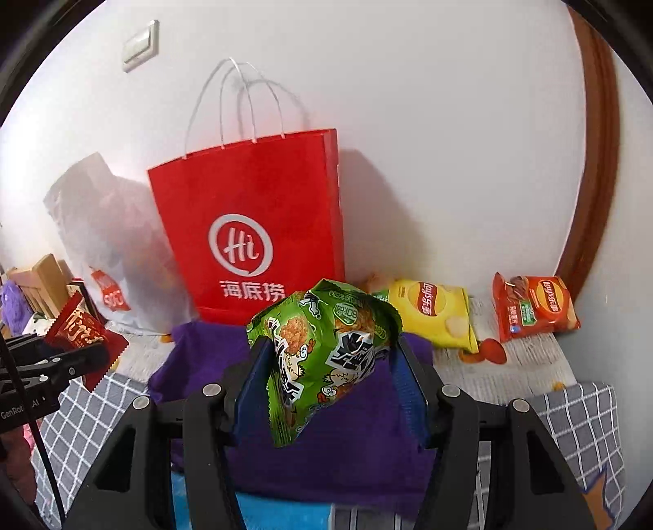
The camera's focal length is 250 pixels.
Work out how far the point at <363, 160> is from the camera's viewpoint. Around 12.5in
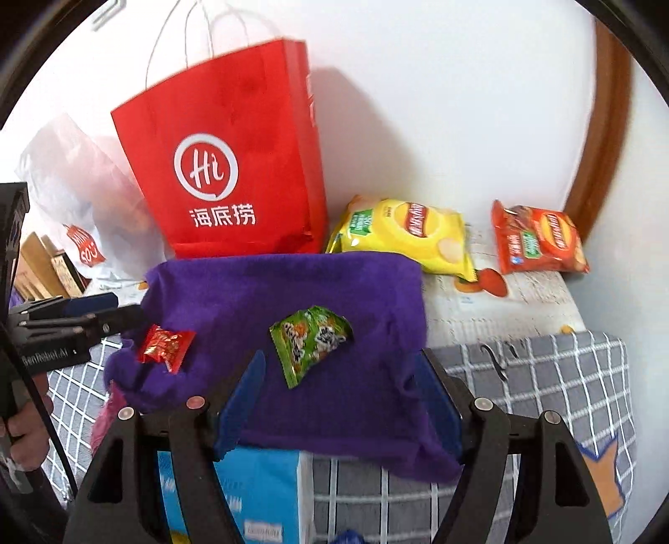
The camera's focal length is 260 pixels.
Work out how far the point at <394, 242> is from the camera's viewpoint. Around 12.0in
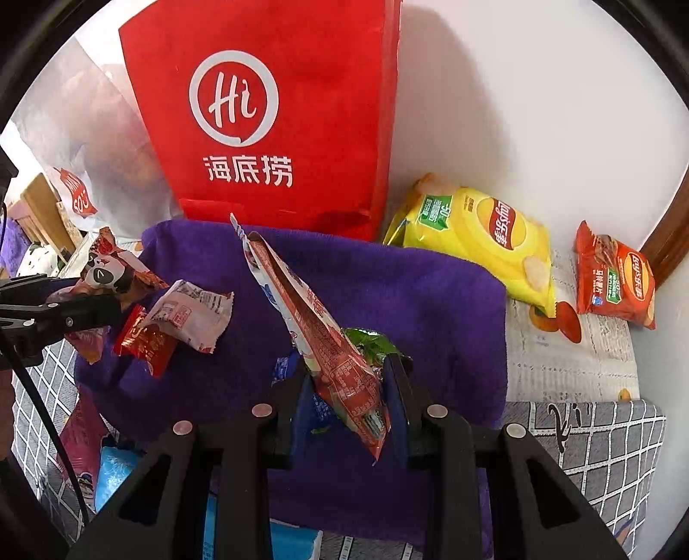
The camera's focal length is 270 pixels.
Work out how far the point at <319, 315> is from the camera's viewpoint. Around 4.1in
